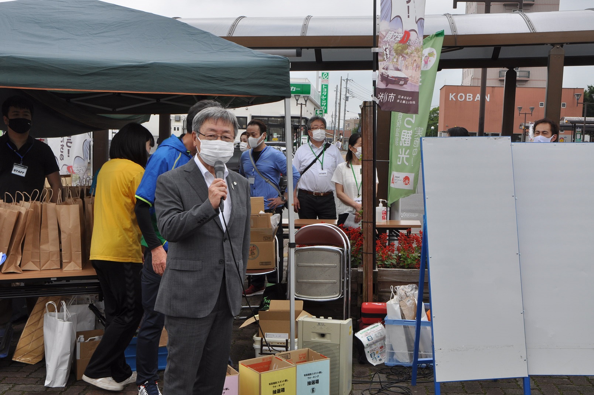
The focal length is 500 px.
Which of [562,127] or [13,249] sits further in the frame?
[562,127]

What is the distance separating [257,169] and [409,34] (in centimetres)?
247

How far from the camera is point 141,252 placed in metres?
3.88

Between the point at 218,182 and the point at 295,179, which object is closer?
the point at 218,182

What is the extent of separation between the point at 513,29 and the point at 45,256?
749cm

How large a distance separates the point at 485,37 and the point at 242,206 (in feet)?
21.6

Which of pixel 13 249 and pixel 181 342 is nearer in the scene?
pixel 181 342

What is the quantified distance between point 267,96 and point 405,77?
1846 millimetres

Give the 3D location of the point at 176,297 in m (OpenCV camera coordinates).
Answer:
(-0.61, 0.51, 2.54)

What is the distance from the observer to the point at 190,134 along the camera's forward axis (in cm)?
345

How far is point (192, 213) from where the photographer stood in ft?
7.92

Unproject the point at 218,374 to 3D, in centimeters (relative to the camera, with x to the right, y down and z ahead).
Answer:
(-43, 98, 277)

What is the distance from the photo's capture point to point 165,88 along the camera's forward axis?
3.56m

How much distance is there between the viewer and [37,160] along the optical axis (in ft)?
16.8

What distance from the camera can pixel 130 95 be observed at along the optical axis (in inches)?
216

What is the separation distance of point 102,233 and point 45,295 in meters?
0.94

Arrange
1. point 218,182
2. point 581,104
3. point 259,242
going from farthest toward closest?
point 581,104, point 259,242, point 218,182

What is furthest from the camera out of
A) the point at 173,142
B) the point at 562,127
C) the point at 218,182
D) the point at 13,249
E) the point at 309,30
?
the point at 562,127

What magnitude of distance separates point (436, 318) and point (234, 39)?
625 centimetres

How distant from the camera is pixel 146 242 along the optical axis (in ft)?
10.9

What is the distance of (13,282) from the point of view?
434 centimetres

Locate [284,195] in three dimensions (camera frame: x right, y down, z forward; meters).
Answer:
(-0.15, -0.03, 6.46)

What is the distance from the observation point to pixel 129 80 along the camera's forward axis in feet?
11.6
